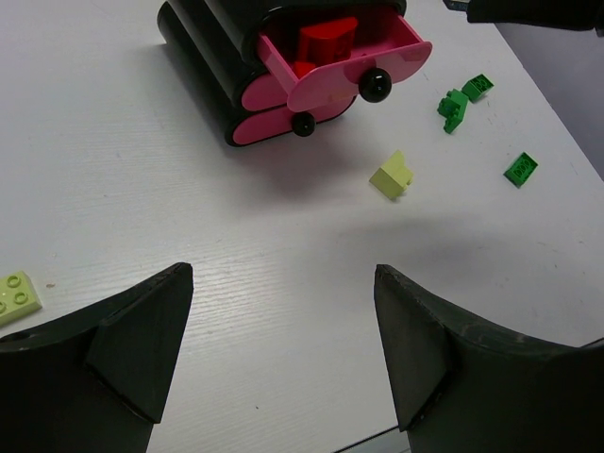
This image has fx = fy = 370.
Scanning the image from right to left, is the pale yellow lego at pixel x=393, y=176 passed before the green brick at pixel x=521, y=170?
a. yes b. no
b
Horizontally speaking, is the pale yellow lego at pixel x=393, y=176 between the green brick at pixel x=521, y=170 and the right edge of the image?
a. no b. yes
a
